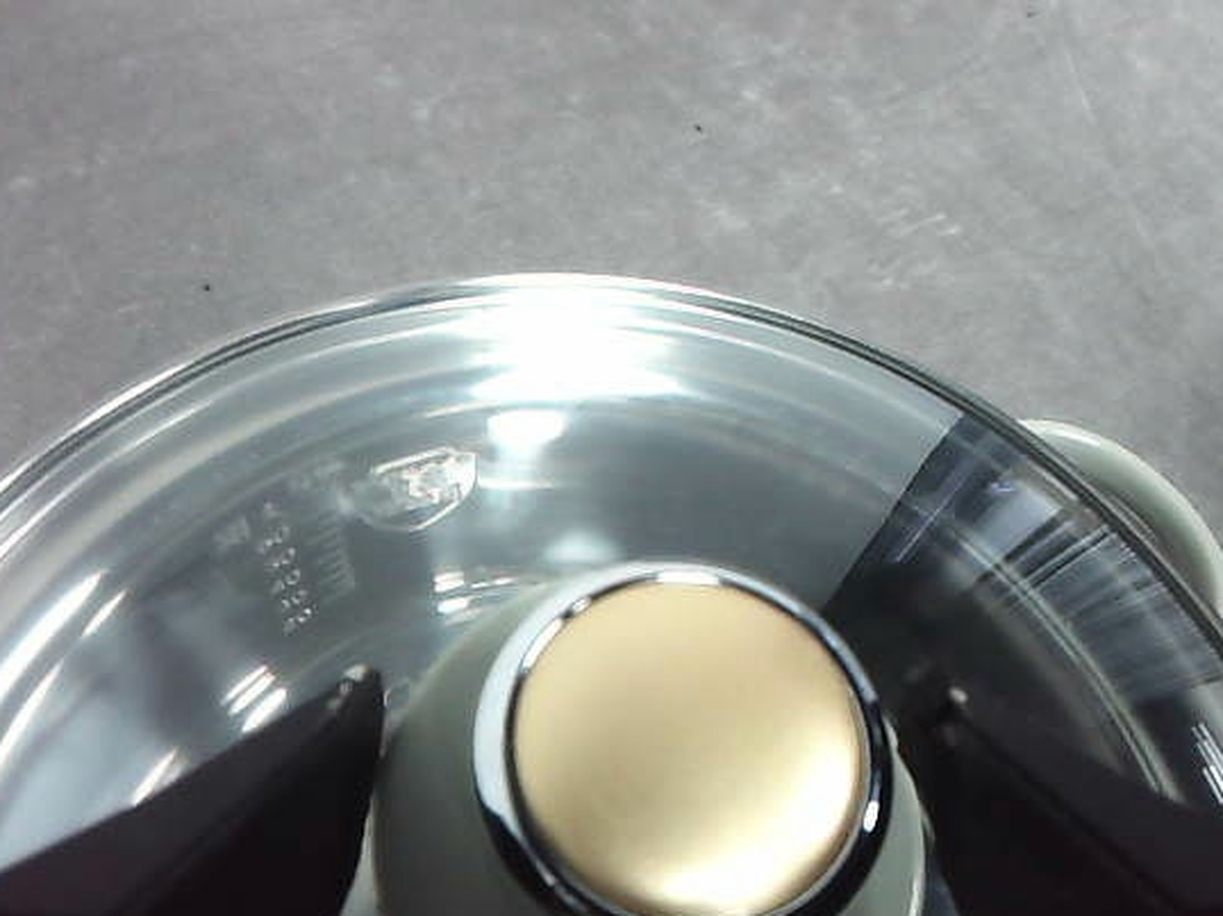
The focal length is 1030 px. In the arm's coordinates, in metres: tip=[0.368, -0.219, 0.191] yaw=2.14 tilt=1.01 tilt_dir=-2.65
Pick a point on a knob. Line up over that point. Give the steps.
Knob: at (683, 762)
Where the gripper would land: (643, 700)
Offset right in the image ≈ 0.002 m
Offset up in the image ≈ -0.018 m
Image right, in the arm's axes = (cos(yaw), sin(yaw)) = (cos(2.14), sin(2.14)) = (-0.539, 0.842)
Image up, in the arm's axes = (-sin(yaw), cos(yaw)) = (-0.842, -0.539)
Move = offset right * image right + offset up * image up = 0.002 * (-0.539, 0.842) + (-0.018) * (-0.842, -0.539) = (0.014, 0.011) m
New position = tip + move = (0.368, -0.219) + (0.014, 0.011) = (0.382, -0.208) m
Distance to move = sqrt(0.014^2 + 0.011^2) = 0.018 m
Lined up already (within 0.02 m)? 0.018 < 0.02, so yes
